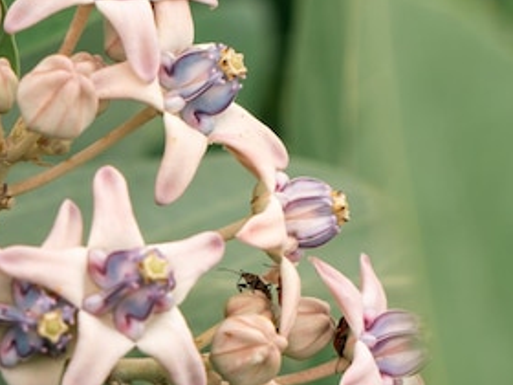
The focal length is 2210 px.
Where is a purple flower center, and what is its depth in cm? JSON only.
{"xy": [32, 323], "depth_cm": 36.5}
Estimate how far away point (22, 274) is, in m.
0.36
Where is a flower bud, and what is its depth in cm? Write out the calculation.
Pixel: (57, 98)
Endpoints: (39, 63), (79, 134)
Span in the image = √((79 - 39)² + (134 - 63)²) = 81 px
True span ≈ 1.4 cm
Distance from the camera = focal length · true span / span in the image = 2210 · 1.4 / 81 = 38.2 cm
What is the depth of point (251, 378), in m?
0.38
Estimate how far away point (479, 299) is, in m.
0.27
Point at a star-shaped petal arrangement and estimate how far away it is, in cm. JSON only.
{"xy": [123, 294], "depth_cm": 37.0}
